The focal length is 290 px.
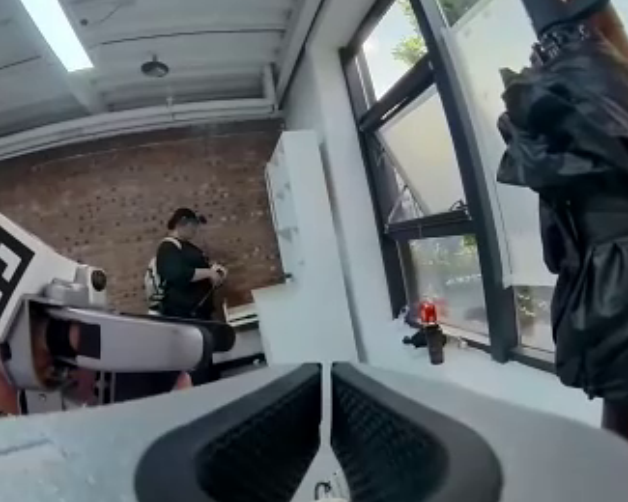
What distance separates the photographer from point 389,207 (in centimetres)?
205.5

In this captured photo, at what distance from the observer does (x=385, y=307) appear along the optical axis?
2.074m

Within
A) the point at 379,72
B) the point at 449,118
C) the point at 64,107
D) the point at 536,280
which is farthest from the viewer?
the point at 64,107

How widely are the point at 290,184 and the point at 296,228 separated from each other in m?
0.314

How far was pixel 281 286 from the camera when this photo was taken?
280.3 cm

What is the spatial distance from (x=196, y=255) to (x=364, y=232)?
1.387 m

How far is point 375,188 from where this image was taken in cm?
204.7

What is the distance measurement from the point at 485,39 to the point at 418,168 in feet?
2.929

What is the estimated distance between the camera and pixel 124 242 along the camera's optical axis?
8.557 feet

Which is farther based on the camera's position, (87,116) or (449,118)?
(87,116)

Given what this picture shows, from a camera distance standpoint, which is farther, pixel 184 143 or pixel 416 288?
pixel 184 143

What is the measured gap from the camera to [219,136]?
287.7 centimetres

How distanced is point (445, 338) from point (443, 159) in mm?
996

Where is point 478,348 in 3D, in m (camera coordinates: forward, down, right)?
(1.396, 0.532, 0.861)

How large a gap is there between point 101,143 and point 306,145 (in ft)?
7.325

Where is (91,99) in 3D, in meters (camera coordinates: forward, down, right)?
(2.180, -1.394, -2.142)

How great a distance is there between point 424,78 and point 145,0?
6.288ft

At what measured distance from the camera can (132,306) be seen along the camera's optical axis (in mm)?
2617

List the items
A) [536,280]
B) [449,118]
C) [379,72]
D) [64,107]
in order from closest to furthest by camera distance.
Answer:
[536,280] → [449,118] → [379,72] → [64,107]

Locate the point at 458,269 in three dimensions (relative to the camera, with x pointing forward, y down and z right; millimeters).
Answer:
(1595, 118, 842)

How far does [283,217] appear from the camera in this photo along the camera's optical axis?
2.444m

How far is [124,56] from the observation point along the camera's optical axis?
1.914 metres
